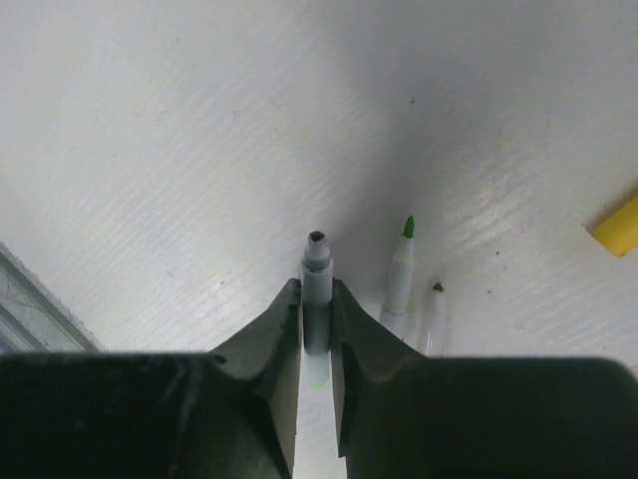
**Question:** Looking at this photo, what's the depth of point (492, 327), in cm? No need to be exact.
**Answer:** 14 centimeters or so.

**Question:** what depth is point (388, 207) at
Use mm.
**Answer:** Estimated at 136 millimeters.

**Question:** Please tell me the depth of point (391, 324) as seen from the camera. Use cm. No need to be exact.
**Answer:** Its depth is about 15 centimeters.

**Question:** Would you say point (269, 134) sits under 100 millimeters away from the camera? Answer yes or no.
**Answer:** no

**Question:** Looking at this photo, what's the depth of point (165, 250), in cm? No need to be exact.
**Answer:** 16 centimeters, roughly.

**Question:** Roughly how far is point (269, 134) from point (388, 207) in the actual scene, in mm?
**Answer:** That's roughly 49 millimeters.

